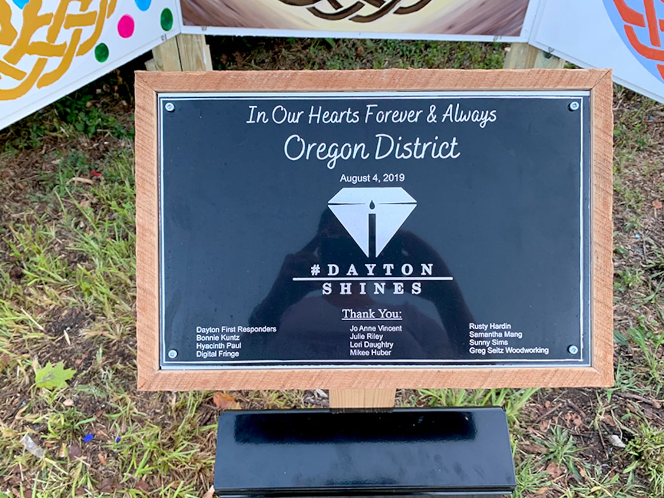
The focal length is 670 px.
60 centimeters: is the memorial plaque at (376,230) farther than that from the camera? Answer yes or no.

yes

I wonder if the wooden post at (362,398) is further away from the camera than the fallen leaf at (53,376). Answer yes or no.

no

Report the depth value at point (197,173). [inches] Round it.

Roughly 30 inches from the viewpoint.

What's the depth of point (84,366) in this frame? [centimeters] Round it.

It's 120 centimeters away.

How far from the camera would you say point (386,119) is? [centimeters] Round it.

Maybe 77 centimeters.

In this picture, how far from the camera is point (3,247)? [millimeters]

1367 millimeters.

